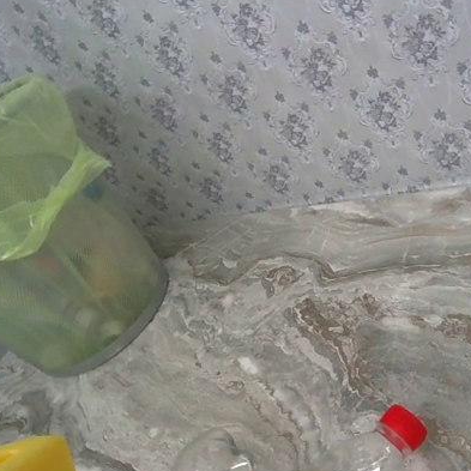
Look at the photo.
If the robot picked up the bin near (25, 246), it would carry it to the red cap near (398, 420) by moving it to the right in the frame.
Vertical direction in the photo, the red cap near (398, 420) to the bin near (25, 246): up.
